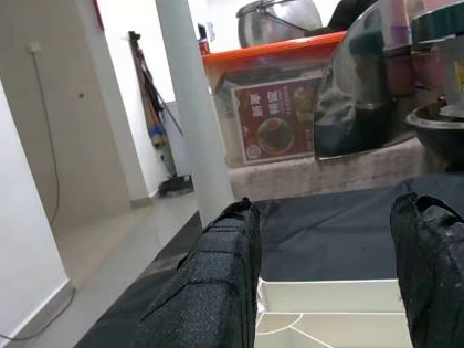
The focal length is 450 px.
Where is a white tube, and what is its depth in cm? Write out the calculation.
Pixel: (199, 119)
Edges: (169, 66), (201, 59)
Apparent span = √((201 - 169)² + (66 - 59)²) = 33 px
Physical span ≈ 2.8 cm
Depth = focal length · physical span / apparent span = 450 · 2.8 / 33 = 38.2 cm
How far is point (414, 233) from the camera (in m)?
0.088
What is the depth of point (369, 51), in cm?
105.8
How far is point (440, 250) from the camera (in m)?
0.077
